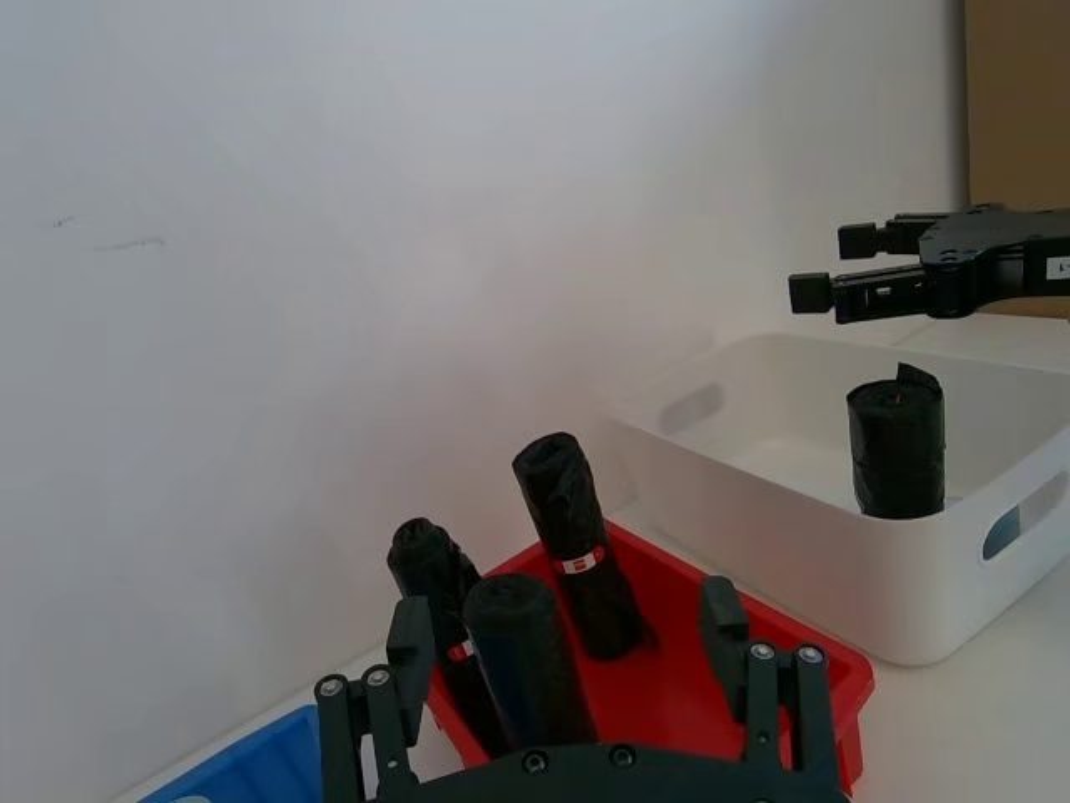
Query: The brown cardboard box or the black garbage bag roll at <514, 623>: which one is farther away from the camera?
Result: The brown cardboard box.
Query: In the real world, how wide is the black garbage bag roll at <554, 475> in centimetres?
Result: Around 3.8 centimetres across.
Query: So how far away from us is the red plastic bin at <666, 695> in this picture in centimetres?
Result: 41.5 centimetres, roughly.
